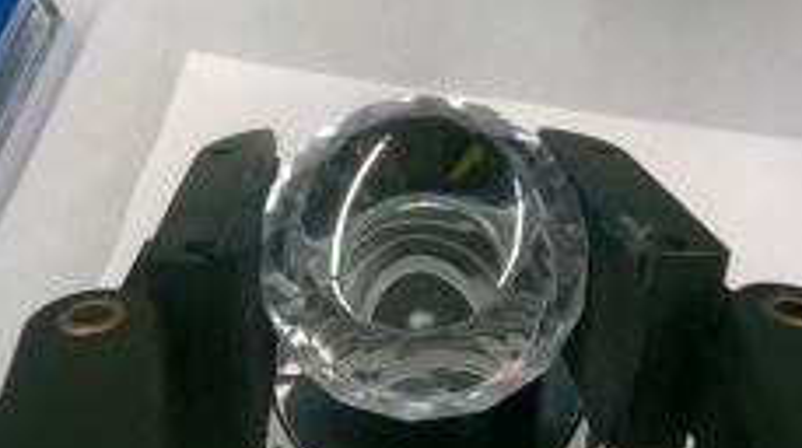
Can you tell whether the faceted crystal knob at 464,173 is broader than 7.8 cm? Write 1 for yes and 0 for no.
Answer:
0
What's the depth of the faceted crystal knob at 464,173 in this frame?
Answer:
88 mm.
